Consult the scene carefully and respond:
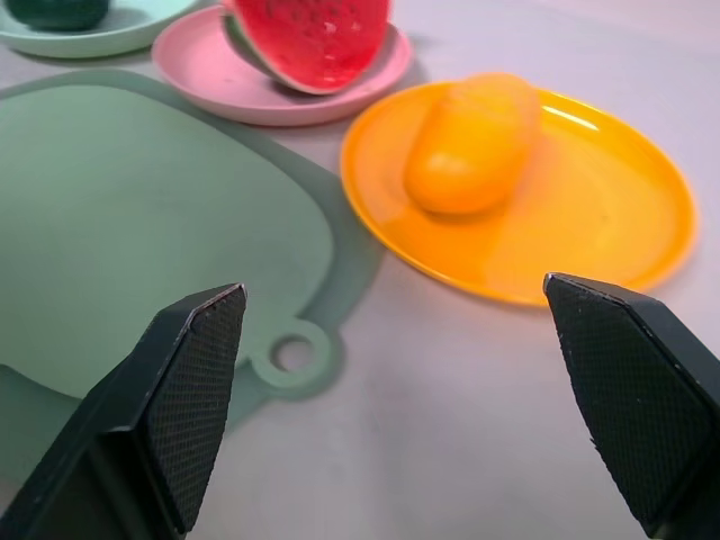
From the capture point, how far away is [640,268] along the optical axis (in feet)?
0.72

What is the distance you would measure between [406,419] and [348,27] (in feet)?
0.87

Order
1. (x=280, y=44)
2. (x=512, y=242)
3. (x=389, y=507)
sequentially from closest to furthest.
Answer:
(x=389, y=507) → (x=512, y=242) → (x=280, y=44)

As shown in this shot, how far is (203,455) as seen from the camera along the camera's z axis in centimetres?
7.3

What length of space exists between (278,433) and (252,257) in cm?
9.1

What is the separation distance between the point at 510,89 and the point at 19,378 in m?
0.27

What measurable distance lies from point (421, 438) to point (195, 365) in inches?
4.96

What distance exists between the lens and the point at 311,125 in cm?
30.4

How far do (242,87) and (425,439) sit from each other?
0.936 feet

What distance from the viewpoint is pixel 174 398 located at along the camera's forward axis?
65 millimetres

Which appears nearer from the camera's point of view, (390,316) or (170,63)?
(390,316)

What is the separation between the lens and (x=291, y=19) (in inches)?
11.07

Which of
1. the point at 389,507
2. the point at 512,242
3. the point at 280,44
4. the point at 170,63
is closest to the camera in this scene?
the point at 389,507

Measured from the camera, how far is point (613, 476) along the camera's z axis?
0.08 m

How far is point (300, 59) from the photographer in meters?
0.29

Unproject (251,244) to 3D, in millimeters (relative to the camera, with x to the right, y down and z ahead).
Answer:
(-54, -13, 233)

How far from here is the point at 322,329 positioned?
0.663ft

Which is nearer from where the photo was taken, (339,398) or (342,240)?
(339,398)

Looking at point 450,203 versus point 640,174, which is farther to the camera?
point 640,174

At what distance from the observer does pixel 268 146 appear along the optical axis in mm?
290

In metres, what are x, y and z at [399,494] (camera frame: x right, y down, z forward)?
(0.017, 0.082, 0.161)

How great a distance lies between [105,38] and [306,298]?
285 millimetres

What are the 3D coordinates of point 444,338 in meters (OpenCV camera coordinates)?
(0.042, 0.032, 0.205)
